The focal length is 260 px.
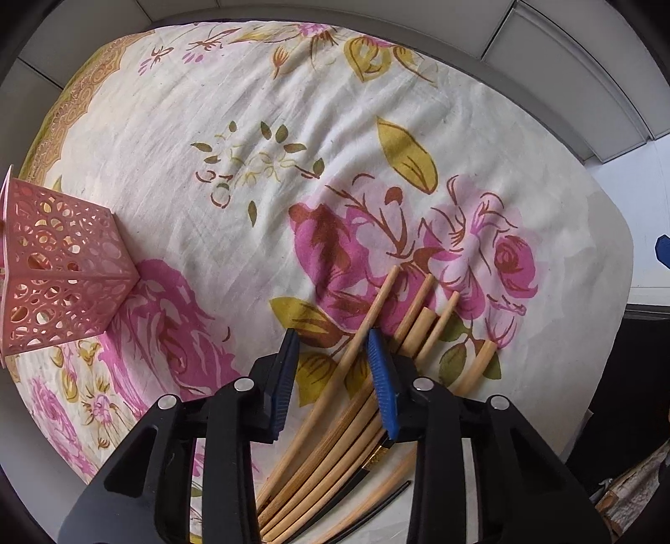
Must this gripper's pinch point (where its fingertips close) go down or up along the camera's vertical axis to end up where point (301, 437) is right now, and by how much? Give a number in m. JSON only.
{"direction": "down", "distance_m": 0.057}

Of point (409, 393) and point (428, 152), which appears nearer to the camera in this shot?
point (409, 393)

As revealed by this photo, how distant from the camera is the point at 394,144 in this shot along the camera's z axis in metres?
0.126

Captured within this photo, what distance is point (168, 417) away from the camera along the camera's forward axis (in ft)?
0.185

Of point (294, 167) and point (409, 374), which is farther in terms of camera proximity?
point (294, 167)

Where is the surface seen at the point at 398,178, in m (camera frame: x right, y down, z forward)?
(0.033, -0.050, 0.126)

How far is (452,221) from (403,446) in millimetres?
130

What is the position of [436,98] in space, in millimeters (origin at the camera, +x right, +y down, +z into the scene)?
(63, -109, 125)

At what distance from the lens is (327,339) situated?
12.6cm

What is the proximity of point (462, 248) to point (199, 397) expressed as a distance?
6.80 inches

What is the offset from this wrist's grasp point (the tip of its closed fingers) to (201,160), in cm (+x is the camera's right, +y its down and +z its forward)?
(-8.1, -10.4, 0.1)

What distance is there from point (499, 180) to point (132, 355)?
26.2 centimetres

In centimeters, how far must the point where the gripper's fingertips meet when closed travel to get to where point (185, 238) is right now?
10.2

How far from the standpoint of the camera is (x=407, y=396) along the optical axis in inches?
2.96

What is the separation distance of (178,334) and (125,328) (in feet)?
0.170

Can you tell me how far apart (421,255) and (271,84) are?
14.1 centimetres

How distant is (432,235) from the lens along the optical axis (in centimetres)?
12.5

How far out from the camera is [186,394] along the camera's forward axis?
12.8cm

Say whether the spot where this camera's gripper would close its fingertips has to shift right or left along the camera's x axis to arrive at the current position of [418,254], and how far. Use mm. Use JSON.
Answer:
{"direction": "right", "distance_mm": 42}

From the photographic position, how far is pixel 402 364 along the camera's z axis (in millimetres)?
94

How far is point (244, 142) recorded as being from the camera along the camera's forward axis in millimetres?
130

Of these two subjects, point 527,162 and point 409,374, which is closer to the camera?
point 409,374

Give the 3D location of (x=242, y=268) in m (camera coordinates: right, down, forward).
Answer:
(-0.048, -0.003, 0.129)

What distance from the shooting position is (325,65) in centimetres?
12.8

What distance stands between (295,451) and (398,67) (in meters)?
0.248
